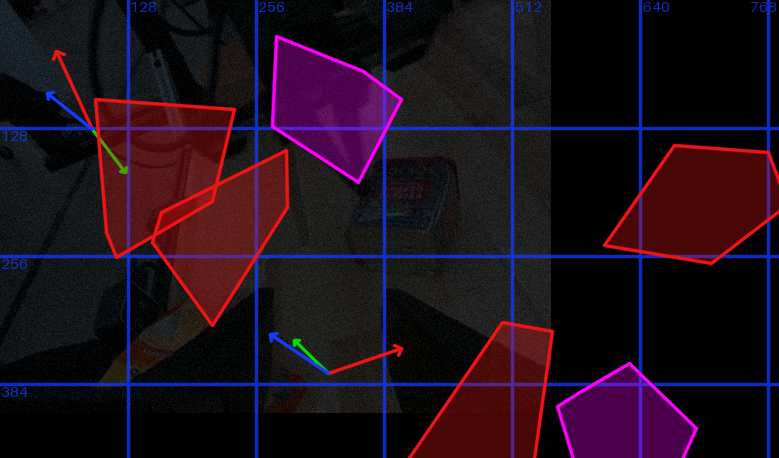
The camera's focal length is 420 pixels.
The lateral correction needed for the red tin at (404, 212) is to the right.
